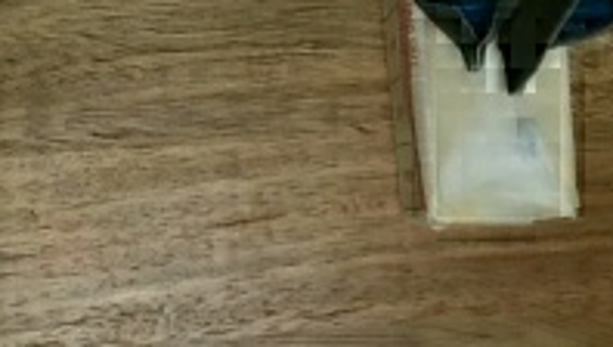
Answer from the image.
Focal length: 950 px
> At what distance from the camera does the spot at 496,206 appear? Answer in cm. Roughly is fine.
18 centimeters, roughly.
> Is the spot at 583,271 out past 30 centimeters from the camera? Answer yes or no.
No
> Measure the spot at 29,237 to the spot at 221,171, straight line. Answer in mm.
About 44 millimeters.
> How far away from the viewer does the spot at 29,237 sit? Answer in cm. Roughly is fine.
The depth is 21 centimeters.
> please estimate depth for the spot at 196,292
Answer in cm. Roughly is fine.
Roughly 21 centimeters.
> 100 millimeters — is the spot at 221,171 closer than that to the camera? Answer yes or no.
No
